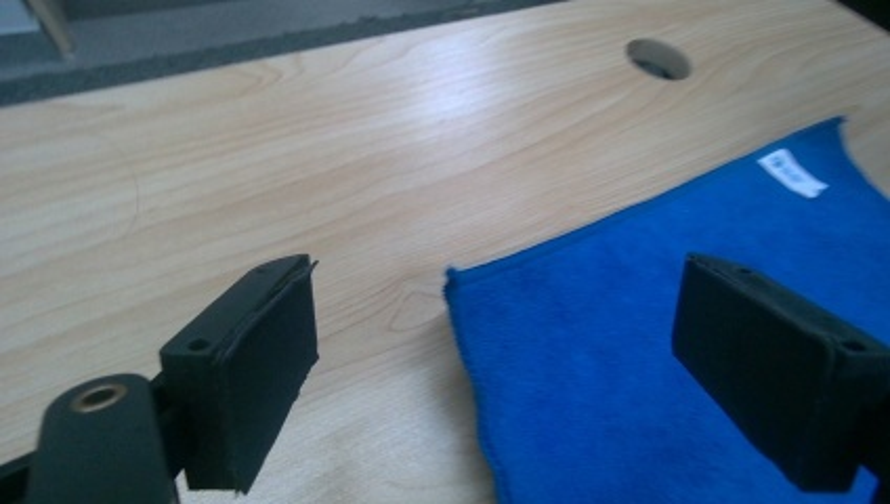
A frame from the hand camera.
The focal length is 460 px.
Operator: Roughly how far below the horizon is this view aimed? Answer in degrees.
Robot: 56
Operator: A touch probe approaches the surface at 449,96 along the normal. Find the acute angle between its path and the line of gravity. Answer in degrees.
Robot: 0
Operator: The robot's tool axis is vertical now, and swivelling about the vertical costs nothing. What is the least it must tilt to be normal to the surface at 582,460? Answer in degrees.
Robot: 4
